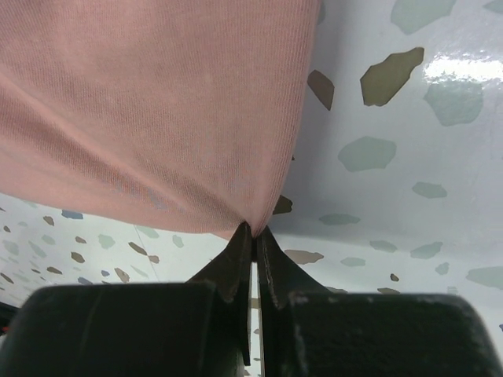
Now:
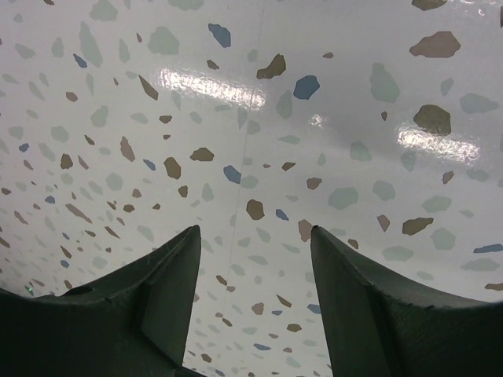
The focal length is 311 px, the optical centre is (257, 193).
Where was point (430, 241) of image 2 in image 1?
[426, 110]
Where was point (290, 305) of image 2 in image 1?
hidden
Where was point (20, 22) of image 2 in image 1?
out of view
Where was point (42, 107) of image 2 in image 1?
out of view
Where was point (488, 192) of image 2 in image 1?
out of view
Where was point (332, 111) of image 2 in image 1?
out of view
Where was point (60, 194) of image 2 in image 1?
out of view
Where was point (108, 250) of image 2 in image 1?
[7, 229]
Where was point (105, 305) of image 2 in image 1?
on the gripper
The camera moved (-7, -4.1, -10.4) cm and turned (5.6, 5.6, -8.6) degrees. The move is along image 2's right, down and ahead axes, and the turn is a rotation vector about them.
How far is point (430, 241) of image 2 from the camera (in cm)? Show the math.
Same point in image 1: (426, 110)
Lens distortion: small
With the camera's turn undone = (426, 110) rotated by (-5.6, -5.6, 8.6) degrees = (394, 167)
Shift in y = 167 - 241 = -74 px
Pixels from centre = 167 - 193 = -26 px
Depth = (focal length * move down - pixels from centre * move ahead) / shift = (311 * (-4.1) - (-26) * (-10.4)) / (-74) = (-1275.1 - 270.4) / (-74) = -1545.5 / (-74) = 20.9 cm
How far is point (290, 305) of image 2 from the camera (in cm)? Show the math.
Same point in image 1: hidden, so can't triangulate
Estimated depth ≈ 28.4 cm
